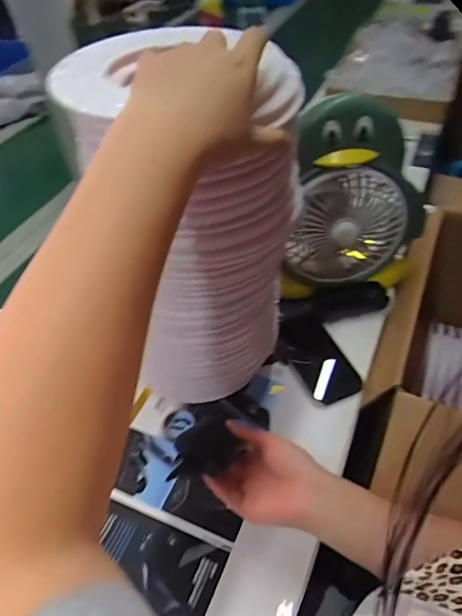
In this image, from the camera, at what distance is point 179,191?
0.251 metres

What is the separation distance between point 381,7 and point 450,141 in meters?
0.763

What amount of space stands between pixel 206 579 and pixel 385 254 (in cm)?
50.0

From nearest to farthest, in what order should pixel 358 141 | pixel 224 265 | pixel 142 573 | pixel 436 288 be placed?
pixel 224 265
pixel 142 573
pixel 358 141
pixel 436 288

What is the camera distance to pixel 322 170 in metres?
0.618

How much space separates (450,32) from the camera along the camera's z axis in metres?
1.125

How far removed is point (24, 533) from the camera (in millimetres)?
188

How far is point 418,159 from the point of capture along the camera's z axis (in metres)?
1.078

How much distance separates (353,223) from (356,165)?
8.3cm

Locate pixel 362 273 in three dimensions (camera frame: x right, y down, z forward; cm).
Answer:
(20.4, -5.4, 73.1)

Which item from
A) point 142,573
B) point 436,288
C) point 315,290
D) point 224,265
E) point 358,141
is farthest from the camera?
point 436,288

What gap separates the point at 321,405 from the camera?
0.628 m

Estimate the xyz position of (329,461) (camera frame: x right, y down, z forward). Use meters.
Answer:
(0.127, 0.198, 0.610)

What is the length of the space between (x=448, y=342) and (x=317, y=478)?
567 millimetres

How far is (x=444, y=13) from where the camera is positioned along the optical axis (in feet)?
3.591

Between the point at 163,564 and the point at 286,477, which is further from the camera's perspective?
the point at 163,564

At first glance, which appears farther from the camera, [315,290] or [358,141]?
[315,290]

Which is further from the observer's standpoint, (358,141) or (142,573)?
(358,141)

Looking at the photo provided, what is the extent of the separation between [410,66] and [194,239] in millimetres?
988

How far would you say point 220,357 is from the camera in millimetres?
551

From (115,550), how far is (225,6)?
1.632 meters

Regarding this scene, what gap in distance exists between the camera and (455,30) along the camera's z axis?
1.115 m

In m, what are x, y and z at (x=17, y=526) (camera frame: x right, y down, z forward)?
(-0.085, 0.087, 0.188)
